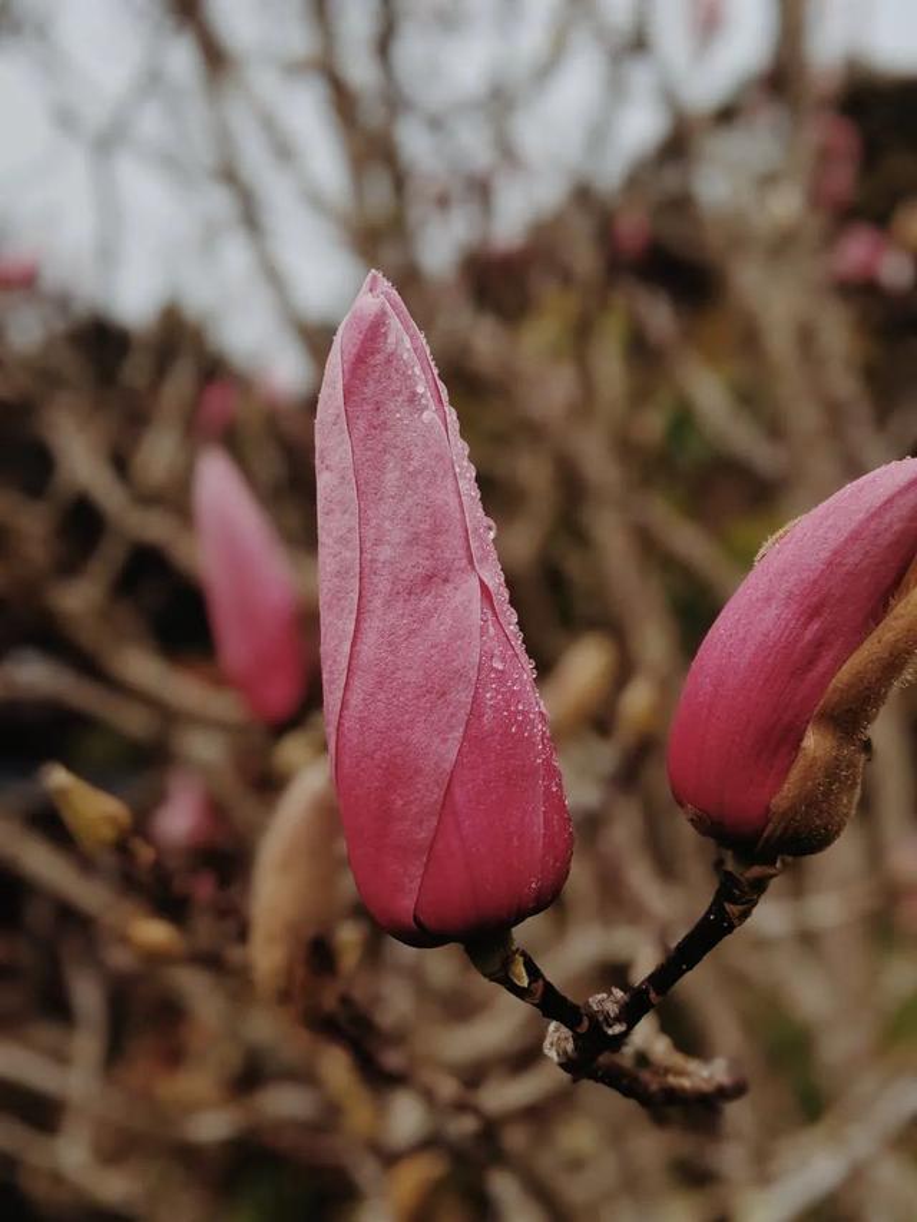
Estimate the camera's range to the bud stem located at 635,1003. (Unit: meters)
0.219
